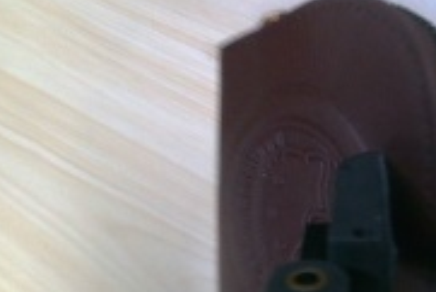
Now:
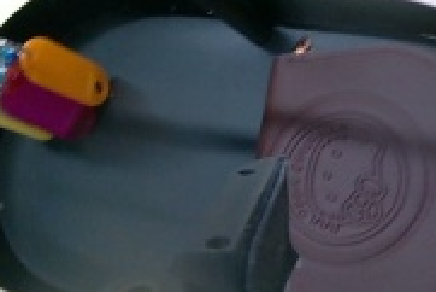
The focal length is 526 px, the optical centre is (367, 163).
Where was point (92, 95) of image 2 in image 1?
out of view
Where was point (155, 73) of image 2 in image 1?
out of view
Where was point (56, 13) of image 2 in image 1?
out of view
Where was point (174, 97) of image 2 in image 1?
out of view
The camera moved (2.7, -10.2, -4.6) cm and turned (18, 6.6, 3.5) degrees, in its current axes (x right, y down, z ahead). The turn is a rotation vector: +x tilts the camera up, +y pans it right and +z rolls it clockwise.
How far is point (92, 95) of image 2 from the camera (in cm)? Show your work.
Match in image 1: out of view, so can't triangulate
Depth ~ 25.9 cm
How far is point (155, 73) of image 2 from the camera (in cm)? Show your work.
Match in image 1: out of view, so can't triangulate
Depth ~ 26.4 cm
